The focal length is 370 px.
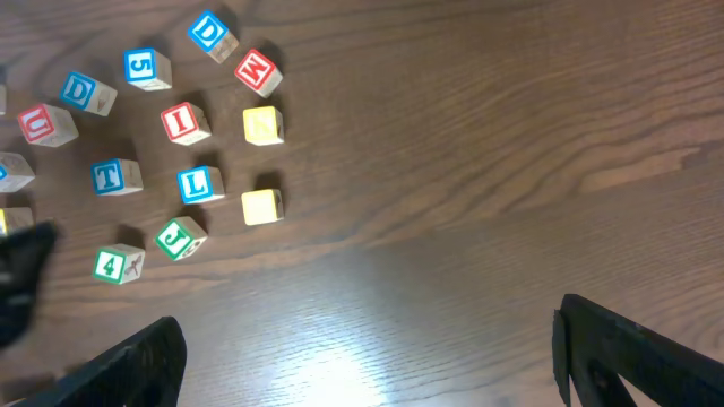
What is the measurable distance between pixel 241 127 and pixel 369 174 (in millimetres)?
140

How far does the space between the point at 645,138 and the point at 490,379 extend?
11.32 inches

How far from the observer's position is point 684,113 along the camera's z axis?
36.1 cm

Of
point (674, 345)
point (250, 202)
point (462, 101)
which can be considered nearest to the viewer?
point (674, 345)

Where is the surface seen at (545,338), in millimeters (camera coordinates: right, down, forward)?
(189, 138, 369)

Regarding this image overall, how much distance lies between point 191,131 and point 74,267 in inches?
7.94

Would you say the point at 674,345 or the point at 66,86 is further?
the point at 66,86

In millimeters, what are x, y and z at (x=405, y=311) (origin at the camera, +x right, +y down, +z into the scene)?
(48, 112, 373)

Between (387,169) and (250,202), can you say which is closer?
(250,202)

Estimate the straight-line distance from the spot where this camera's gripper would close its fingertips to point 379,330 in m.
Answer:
0.30

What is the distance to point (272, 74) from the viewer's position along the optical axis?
347 mm

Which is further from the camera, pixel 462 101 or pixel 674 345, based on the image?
pixel 462 101

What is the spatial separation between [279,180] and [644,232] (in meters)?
0.37

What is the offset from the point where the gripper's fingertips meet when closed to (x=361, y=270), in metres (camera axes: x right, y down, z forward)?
(0.003, 0.035, 0.280)

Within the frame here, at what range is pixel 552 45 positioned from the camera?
0.36m

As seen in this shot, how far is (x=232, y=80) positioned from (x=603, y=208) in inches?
15.66

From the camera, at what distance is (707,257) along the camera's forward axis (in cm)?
36.2

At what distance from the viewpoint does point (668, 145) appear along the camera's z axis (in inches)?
14.24

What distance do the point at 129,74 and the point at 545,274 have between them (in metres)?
0.45

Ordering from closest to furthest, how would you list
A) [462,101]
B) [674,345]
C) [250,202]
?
1. [674,345]
2. [250,202]
3. [462,101]

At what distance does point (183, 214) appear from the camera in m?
0.38

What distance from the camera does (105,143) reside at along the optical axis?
15.09 inches

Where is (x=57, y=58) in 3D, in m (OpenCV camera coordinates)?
(-0.319, -0.152, 0.384)

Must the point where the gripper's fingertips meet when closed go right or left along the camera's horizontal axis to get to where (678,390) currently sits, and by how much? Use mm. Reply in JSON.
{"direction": "right", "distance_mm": 51}

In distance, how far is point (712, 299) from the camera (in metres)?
0.36

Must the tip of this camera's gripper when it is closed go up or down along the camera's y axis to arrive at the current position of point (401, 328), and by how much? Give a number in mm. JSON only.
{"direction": "down", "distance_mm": 94}

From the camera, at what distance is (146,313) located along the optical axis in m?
0.38
